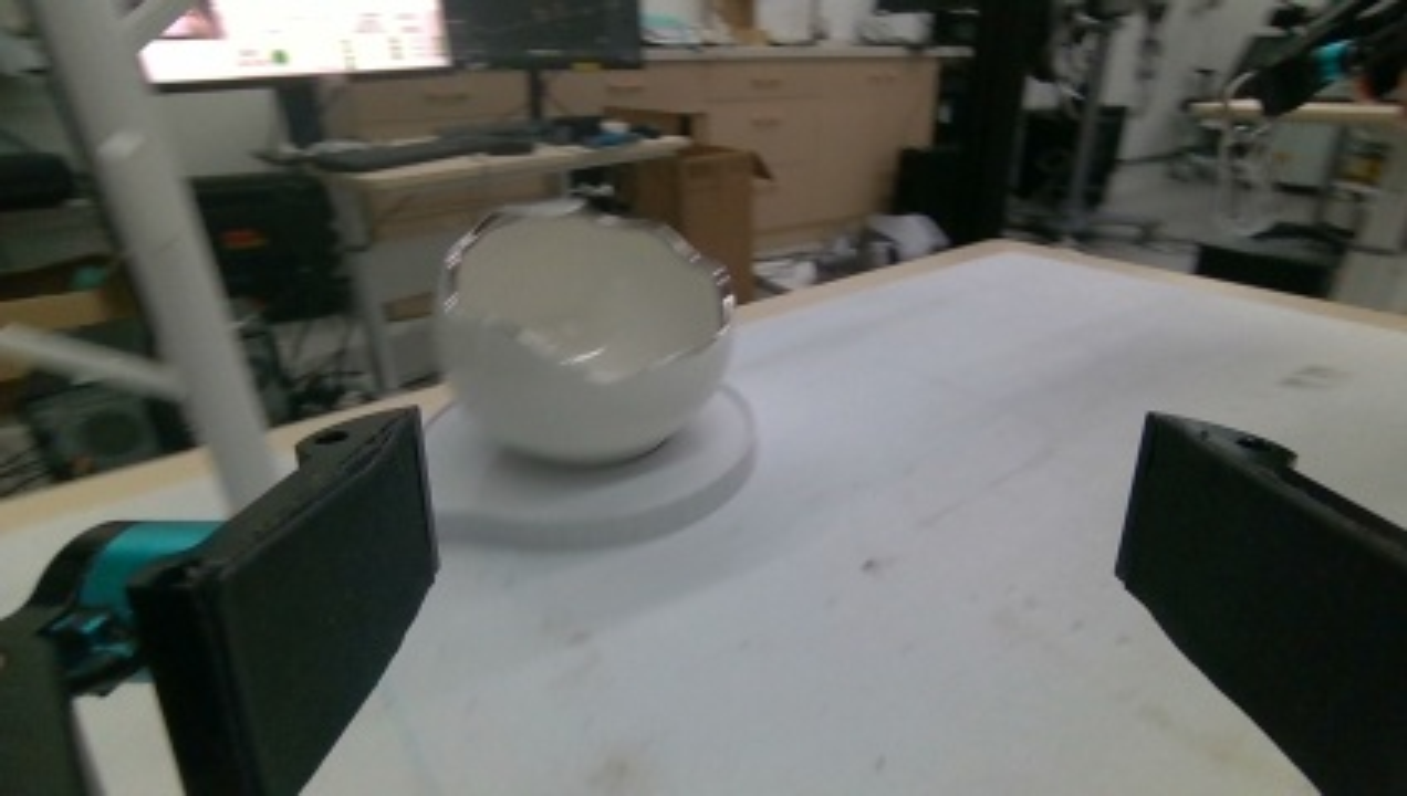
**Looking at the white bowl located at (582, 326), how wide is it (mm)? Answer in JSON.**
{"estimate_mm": 122}

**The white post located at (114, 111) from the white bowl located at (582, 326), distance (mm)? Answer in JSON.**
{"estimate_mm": 201}

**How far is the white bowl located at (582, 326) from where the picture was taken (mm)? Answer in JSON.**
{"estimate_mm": 371}

